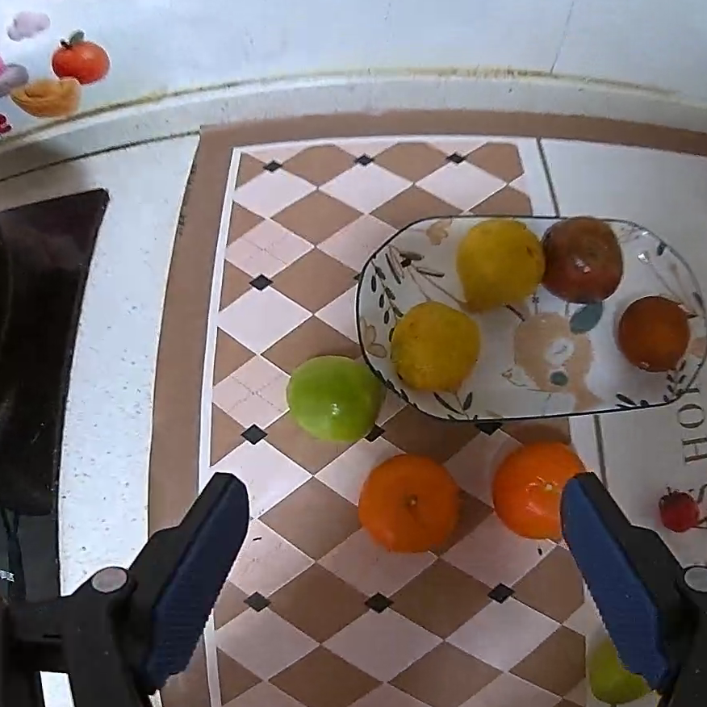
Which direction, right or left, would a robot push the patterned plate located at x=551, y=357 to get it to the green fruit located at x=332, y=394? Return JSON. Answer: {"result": "left"}
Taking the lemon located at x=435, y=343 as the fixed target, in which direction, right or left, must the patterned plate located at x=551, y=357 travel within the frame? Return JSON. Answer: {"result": "left"}
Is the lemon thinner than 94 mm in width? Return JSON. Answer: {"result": true}
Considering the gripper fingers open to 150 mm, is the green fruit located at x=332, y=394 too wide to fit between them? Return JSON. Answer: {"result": false}
